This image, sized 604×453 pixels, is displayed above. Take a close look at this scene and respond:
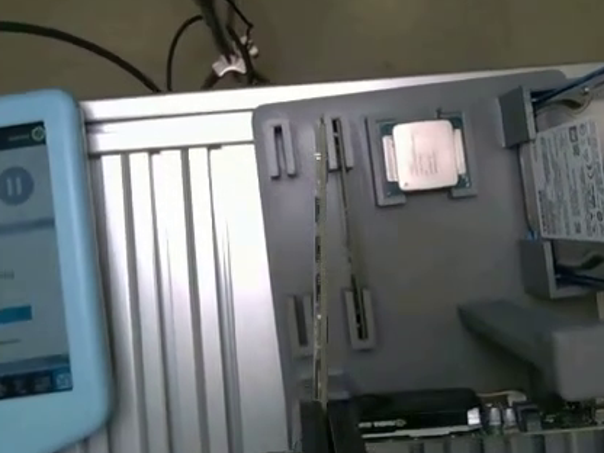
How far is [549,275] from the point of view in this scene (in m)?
0.338

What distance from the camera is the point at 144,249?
375mm

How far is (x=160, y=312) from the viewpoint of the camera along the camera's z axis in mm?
376

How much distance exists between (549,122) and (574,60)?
1.077 m

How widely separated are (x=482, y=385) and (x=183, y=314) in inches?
7.83

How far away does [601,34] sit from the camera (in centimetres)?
125.6

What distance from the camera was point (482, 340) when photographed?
375 mm

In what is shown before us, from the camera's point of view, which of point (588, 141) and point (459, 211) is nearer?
point (588, 141)

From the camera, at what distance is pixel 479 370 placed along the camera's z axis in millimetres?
374

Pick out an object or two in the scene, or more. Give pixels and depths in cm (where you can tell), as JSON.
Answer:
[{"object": "green card", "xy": [456, 413], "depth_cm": 29.8}, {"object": "square processor", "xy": [423, 157], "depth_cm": 35.9}, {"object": "grey tray", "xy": [426, 270], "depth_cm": 37.4}, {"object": "ram", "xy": [318, 270]}]

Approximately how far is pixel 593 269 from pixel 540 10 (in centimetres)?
113.6

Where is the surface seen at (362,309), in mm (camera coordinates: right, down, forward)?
(36, 50, 351)

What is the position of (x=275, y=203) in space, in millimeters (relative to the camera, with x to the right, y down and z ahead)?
(-18, -15, 371)

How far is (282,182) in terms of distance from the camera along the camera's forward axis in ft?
1.216

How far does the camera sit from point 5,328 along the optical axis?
0.338m

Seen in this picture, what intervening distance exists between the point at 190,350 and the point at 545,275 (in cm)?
22.5

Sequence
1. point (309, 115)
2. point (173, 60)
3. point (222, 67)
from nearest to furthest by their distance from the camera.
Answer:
1. point (309, 115)
2. point (222, 67)
3. point (173, 60)

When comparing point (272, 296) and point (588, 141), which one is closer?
point (588, 141)
